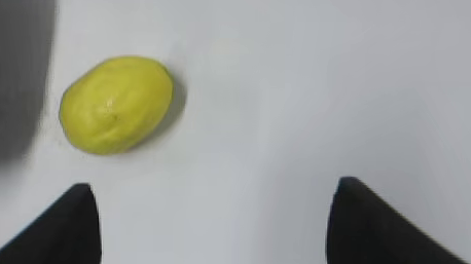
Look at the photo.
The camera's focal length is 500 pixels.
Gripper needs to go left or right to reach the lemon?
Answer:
left
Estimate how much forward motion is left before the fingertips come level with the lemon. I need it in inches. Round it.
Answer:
8
